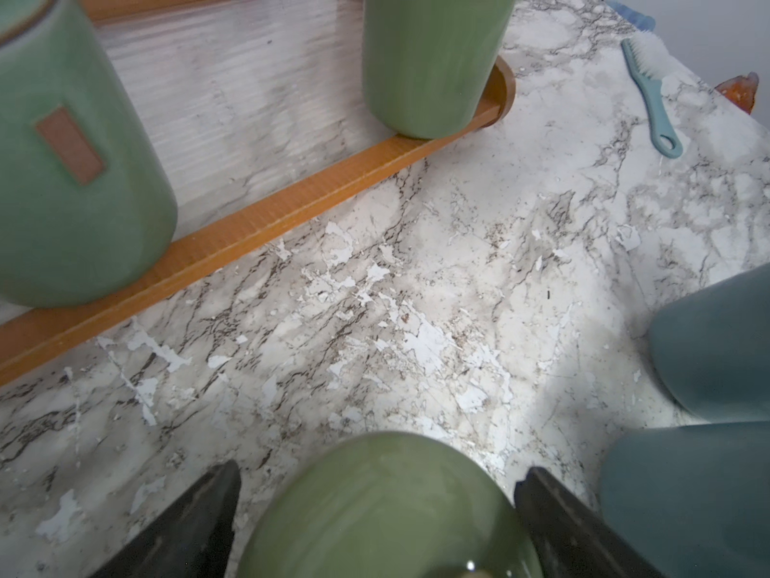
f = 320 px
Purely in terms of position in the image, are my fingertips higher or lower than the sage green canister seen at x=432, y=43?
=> Lower.
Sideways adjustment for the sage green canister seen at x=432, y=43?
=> Right by 2.7 centimeters.
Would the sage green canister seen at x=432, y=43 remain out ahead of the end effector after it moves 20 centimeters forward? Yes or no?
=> No.
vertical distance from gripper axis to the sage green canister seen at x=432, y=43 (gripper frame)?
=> Up by 11.7 centimeters.
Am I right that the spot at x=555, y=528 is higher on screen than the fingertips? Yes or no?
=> No.
